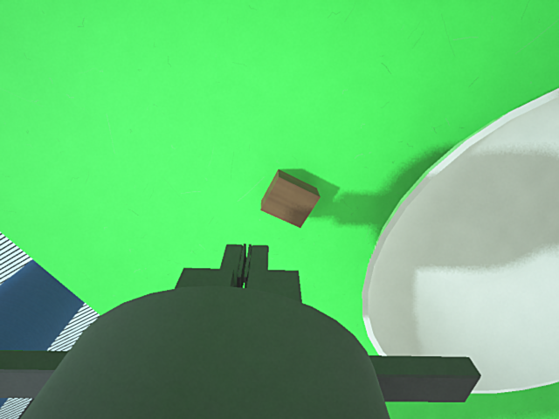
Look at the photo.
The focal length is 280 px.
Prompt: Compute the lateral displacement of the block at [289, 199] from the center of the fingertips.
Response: 2.0 cm right.

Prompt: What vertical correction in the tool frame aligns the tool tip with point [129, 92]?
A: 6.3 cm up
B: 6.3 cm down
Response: A

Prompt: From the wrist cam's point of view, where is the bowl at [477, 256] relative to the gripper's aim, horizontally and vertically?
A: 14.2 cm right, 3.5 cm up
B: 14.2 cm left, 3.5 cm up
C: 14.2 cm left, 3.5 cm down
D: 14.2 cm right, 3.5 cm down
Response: D

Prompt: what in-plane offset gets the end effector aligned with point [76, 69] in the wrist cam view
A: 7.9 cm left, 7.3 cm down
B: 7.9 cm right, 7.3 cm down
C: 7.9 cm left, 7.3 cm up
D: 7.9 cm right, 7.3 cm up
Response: C

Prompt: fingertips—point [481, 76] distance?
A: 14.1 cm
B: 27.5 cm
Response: A

